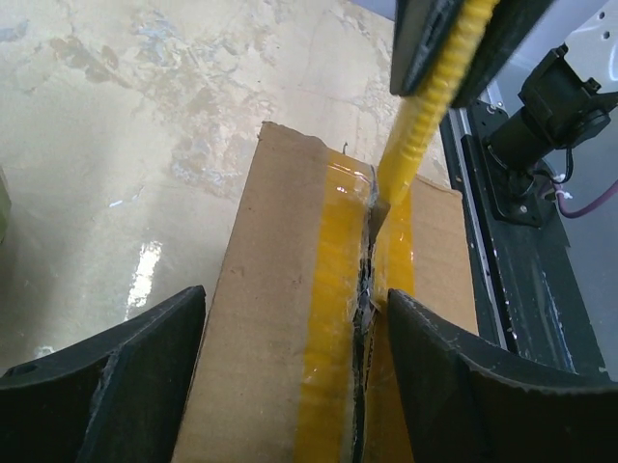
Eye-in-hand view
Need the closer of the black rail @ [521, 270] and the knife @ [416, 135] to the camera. knife
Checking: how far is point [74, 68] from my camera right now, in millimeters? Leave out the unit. 316
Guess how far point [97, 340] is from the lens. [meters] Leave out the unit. 0.090
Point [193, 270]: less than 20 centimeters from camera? no
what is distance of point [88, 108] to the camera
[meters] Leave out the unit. 0.303
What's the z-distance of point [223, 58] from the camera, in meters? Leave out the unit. 0.390
